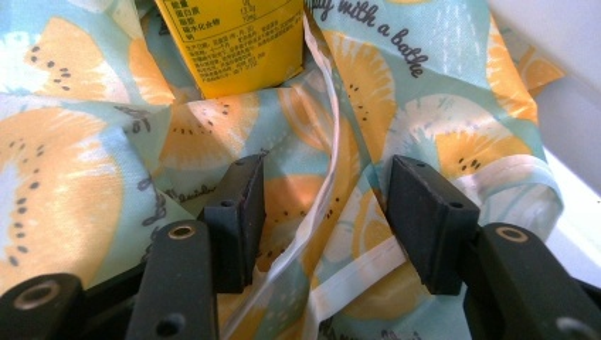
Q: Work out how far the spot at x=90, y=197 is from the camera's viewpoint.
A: About 0.076 meters.
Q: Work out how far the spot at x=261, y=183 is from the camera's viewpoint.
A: About 0.093 meters.
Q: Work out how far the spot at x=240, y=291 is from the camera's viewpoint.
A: About 0.072 meters.
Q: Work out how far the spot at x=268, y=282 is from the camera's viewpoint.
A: About 0.079 meters.
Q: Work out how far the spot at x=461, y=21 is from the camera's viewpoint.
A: About 0.095 meters.
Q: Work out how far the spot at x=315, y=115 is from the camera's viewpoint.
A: About 0.122 meters.
